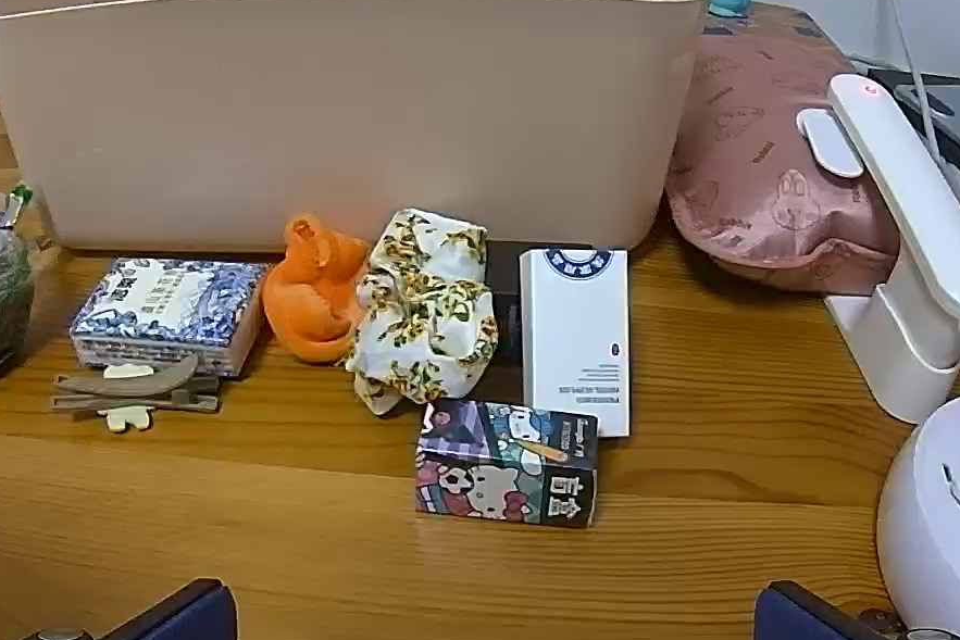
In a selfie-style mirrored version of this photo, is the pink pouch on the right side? No
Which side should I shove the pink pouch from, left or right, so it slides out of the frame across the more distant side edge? Right
